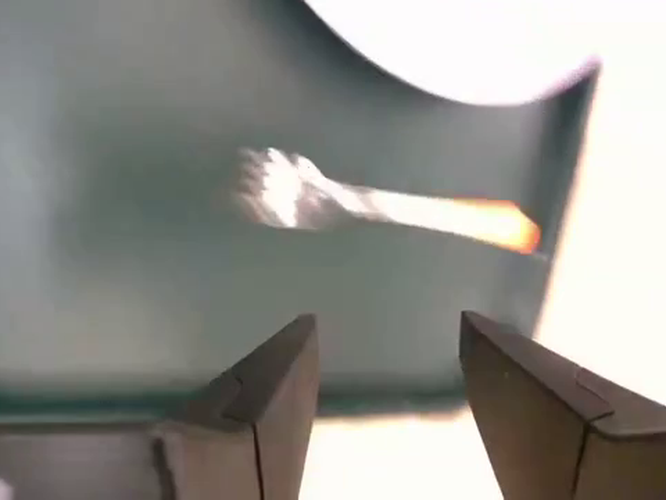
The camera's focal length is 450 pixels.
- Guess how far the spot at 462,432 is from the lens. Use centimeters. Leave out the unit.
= 27.7
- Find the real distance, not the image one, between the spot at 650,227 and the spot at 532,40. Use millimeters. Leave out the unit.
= 167
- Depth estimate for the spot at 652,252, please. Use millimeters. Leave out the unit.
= 310
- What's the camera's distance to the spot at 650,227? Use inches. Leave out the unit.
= 12.0
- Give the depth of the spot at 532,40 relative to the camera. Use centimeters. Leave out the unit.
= 23.1
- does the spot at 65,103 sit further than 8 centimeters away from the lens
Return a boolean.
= true
